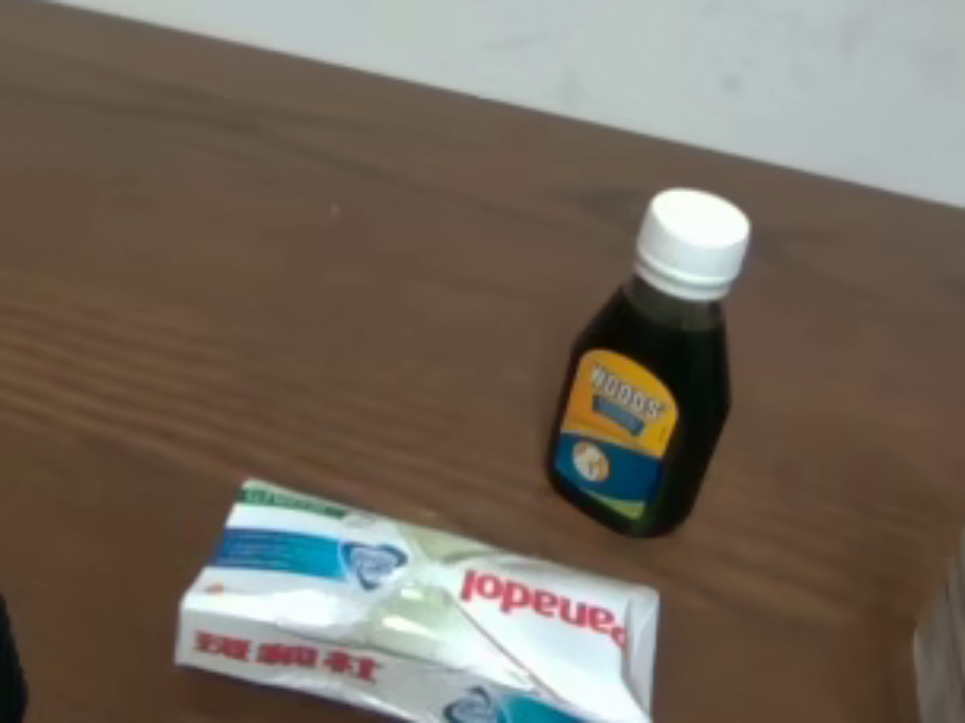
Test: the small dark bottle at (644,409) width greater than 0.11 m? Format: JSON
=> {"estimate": false}
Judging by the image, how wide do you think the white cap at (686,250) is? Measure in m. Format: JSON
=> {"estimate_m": 0.029}
